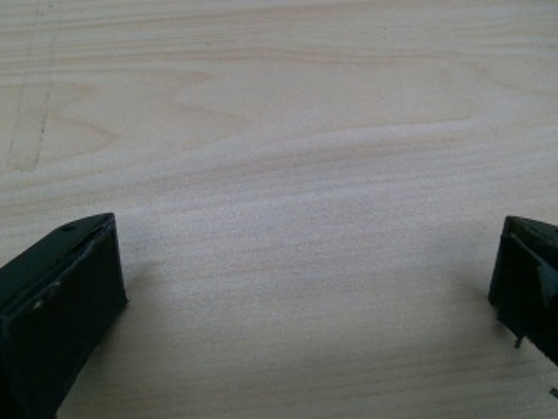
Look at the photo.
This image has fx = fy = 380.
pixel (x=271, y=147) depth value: 157 mm
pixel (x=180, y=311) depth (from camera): 126 mm
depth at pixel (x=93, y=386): 113 mm
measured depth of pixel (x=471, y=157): 157 mm
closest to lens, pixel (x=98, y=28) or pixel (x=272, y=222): Pixel (x=272, y=222)
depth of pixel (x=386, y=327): 125 mm
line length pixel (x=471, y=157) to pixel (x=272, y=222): 87 mm
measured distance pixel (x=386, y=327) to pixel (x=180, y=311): 69 mm
